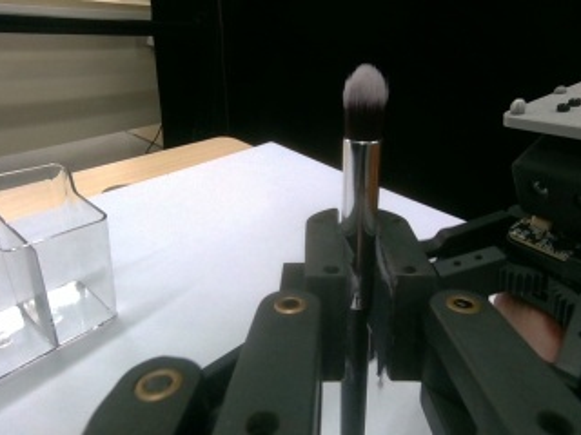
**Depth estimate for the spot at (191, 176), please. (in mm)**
502

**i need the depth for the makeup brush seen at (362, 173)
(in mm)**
85

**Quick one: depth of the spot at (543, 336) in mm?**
163

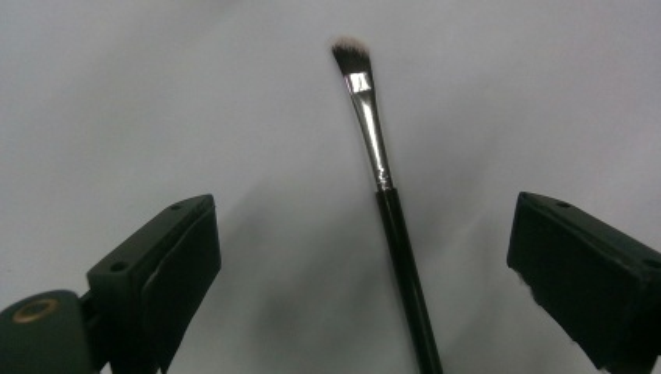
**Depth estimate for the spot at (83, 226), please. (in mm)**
114

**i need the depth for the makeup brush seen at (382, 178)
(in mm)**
116

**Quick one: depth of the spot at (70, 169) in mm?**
114

